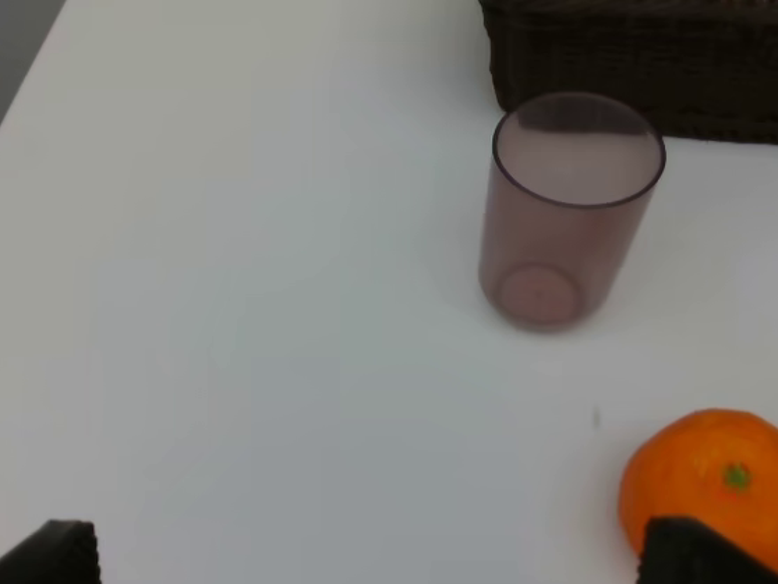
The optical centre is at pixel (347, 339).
Vector, fingertips to the cup, camera axes x right, y down, z forward, centimetres. -> 8.4, -8.2, 21.2
